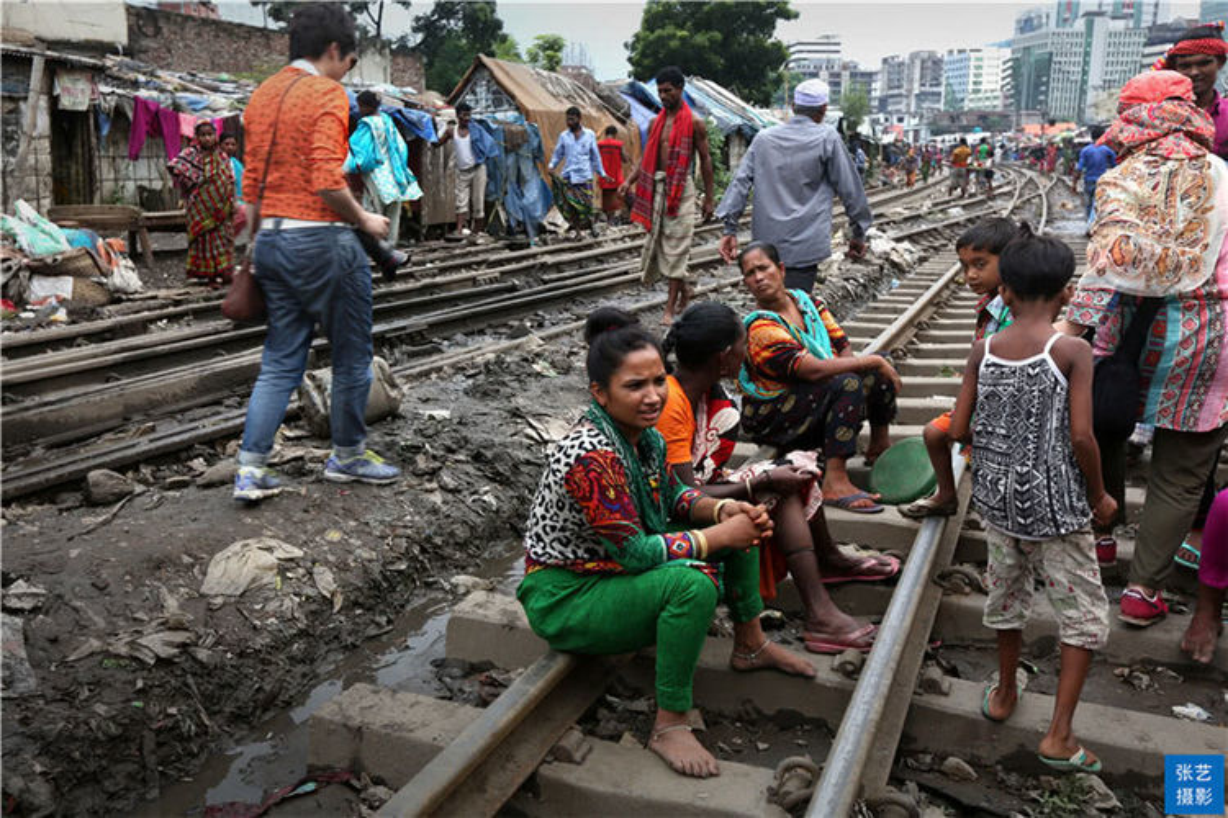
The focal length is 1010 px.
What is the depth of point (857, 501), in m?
4.441
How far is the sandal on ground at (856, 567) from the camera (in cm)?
388.7
